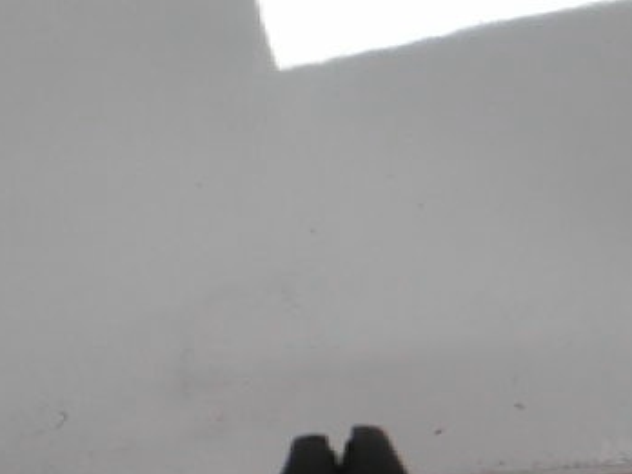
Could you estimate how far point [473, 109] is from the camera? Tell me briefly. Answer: That's 251 mm.
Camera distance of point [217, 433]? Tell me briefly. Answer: Approximately 245 mm.
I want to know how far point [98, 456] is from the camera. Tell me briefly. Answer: Point [98, 456] sits about 250 mm away.
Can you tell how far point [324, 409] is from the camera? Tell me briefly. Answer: Point [324, 409] sits about 240 mm away.
